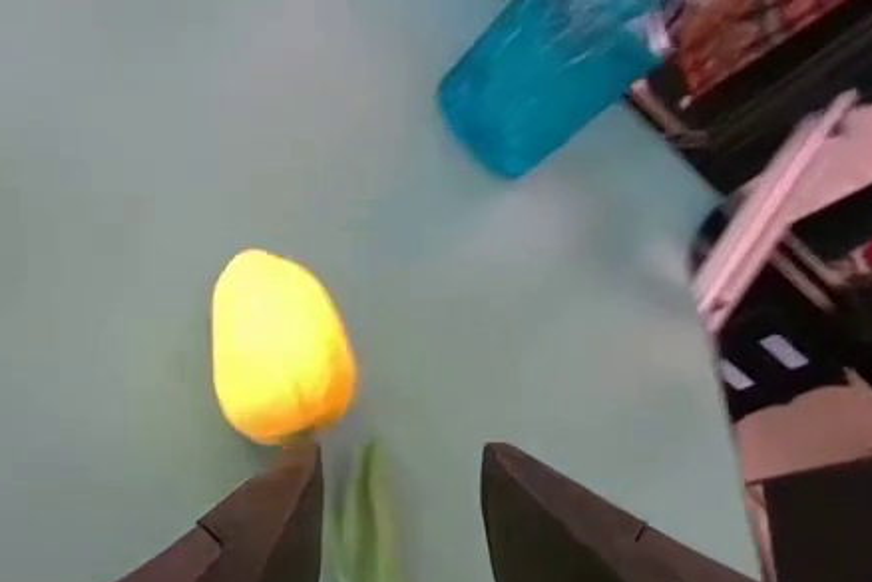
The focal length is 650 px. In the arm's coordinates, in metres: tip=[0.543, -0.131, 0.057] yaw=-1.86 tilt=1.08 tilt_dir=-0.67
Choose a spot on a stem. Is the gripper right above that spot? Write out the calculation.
Stem: pixel (359, 579)
Spot straight below the gripper: (254, 565)
Offset right in the image ≈ 0.028 m
Offset up in the image ≈ 0.001 m
Image right, in the arm's axes = (cos(yaw), sin(yaw)) = (cos(-1.86), sin(-1.86)) = (-0.285, -0.958)
Image up, in the arm's axes = (-sin(yaw), cos(yaw)) = (0.958, -0.285)
Move = offset right × image right + offset up × image up = 0.028 × (-0.285, -0.958) + 0.001 × (0.958, -0.285) = (-0.007, -0.027) m
Goal = tip + move = (0.543, -0.131) + (-0.007, -0.027) = (0.536, -0.158) m
Length of the move = √((-0.007)² + (-0.027)²) = 0.028 m
Lined up (within 0.02 m)? 0.028 ≥ 0.02, so no
